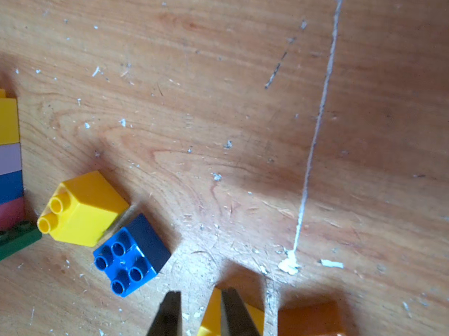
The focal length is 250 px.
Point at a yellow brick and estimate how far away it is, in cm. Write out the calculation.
Position in the image: (85, 204)
Edge pixels: (56, 189), (104, 231)
Size in pixels = √((104 - 56)² + (231 - 189)²) = 64 px
Actual size ≈ 3.5 cm
Distance from the camera = focal length · actual size / size in pixels = 250 · 3.5 / 64 = 13.7 cm
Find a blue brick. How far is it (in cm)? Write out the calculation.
Position in the image: (131, 256)
Edge pixels: (106, 274), (158, 237)
Size in pixels = √((158 - 106)² + (274 - 237)²) = 64 px
Actual size ≈ 3.8 cm
Distance from the camera = focal length · actual size / size in pixels = 250 · 3.8 / 64 = 14.8 cm
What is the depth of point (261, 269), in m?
0.137
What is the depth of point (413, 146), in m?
0.106
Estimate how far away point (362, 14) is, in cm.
10.3
